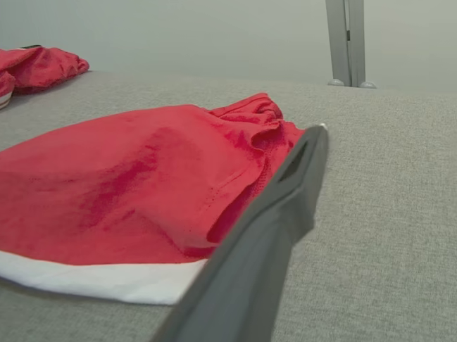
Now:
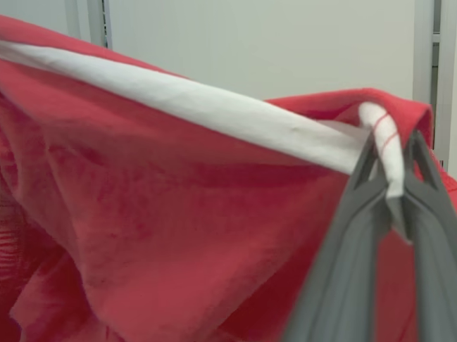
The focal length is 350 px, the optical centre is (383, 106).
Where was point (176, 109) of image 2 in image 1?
moved
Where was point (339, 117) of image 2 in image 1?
moved
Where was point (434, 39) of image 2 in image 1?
out of view
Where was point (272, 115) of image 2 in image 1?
moved
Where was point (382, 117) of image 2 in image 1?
moved
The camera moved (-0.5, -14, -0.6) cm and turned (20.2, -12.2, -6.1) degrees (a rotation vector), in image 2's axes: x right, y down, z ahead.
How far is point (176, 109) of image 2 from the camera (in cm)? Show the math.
Same point in image 1: it moved, so can't triangulate
Estimated depth ≈ 11.1 cm
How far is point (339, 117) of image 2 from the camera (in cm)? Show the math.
Same point in image 1: it moved, so can't triangulate
Estimated depth ≈ 11.4 cm
